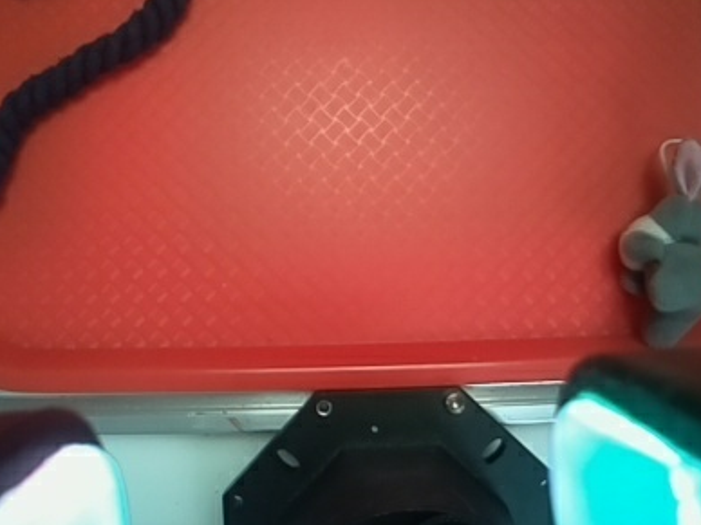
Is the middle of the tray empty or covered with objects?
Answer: Empty
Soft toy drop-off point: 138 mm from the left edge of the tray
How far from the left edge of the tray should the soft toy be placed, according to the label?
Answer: 138 mm
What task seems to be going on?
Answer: A robot or hand-held gripper seems to be getting ready to pick up or move items such as the soft toy or the rope.
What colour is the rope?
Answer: Dark navy or black
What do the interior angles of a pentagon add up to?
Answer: The interior angles of a pentagon add up to 540 degrees.
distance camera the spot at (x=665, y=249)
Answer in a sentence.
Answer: It's roughly 27.4 cm from the lens.
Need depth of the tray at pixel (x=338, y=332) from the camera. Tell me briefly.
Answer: 29.0 cm or so.
